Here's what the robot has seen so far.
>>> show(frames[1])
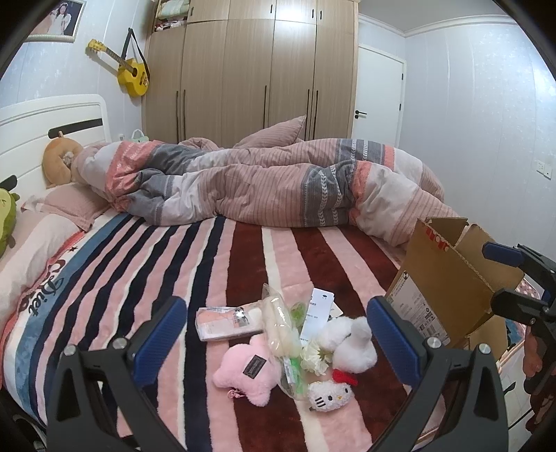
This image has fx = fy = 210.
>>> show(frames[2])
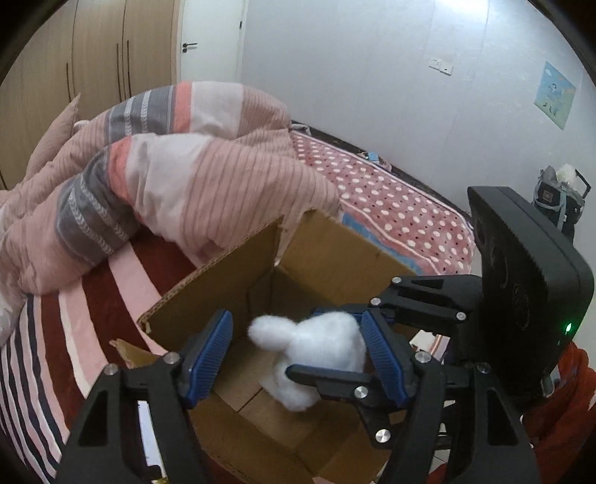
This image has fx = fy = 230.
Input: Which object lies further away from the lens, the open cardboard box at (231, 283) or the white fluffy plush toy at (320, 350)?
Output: open cardboard box
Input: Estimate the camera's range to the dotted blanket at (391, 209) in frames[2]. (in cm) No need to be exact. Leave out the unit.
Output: 50
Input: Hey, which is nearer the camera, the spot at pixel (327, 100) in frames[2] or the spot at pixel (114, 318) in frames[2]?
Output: spot at pixel (114, 318) in frames[2]
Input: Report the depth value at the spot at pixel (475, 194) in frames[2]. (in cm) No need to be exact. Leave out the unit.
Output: 9
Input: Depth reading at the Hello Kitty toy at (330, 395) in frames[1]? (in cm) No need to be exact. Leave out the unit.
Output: 19
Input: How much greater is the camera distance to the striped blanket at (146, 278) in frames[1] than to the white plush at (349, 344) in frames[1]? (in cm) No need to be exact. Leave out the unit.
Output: 14
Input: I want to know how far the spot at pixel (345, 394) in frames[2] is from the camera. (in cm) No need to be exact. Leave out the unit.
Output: 10
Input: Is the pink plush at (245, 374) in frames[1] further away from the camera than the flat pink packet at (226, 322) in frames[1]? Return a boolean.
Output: false
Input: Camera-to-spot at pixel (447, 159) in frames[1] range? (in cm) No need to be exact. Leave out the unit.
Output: 170
